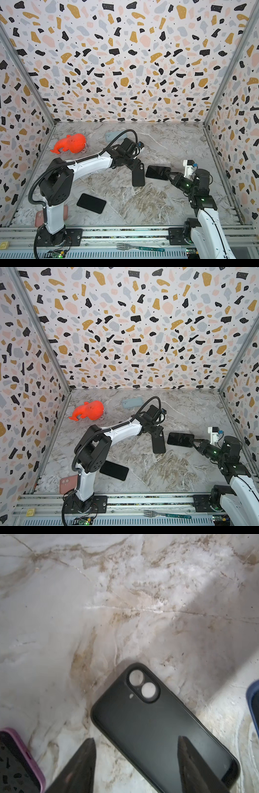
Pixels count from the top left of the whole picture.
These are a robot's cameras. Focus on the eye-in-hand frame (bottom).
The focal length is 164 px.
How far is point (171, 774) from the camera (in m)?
0.165
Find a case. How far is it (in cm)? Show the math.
Position in the image: (150, 723)
Endpoints: (137, 770), (193, 714)
Size in the image = √((193 − 137)² + (770 − 714)²) = 79 px
Actual size ≈ 7.8 cm
Distance from the camera = focal length × actual size / size in the image = 164 × 7.8 / 79 = 16.2 cm
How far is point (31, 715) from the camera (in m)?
0.165
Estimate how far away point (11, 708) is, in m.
0.165
